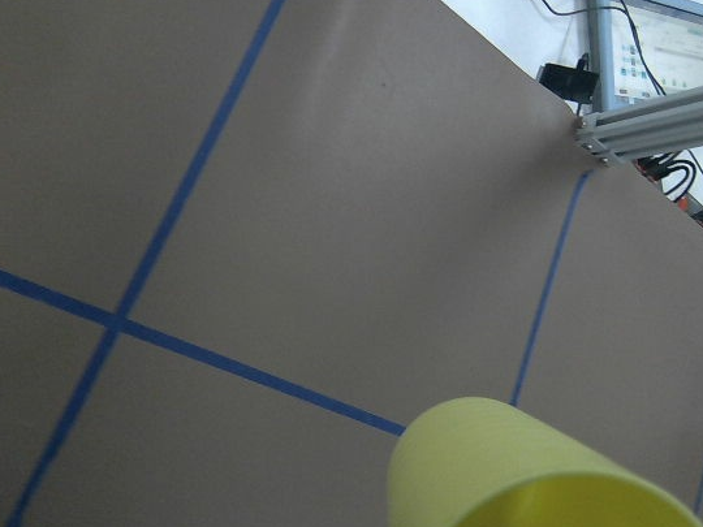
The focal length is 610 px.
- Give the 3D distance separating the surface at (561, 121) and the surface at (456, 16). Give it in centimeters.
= 17.6
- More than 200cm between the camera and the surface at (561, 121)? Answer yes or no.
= no
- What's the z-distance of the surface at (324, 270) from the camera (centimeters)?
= 51.4
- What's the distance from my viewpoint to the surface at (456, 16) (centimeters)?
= 59.8
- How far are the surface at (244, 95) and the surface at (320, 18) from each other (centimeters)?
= 10.4
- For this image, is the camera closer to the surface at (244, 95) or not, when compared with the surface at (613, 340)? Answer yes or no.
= yes
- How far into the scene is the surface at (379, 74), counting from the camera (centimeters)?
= 54.8
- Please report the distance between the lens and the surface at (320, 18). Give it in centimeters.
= 51.8
